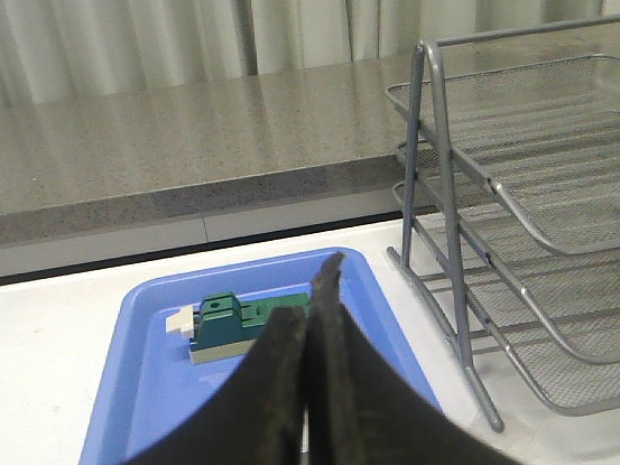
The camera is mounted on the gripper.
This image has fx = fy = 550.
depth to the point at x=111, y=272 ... 70.2 cm
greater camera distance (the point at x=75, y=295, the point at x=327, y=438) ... the point at x=75, y=295
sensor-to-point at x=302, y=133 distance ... 81.8 cm
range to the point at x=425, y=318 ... 55.7 cm
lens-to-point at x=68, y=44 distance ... 116.6 cm
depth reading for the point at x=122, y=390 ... 48.3 cm
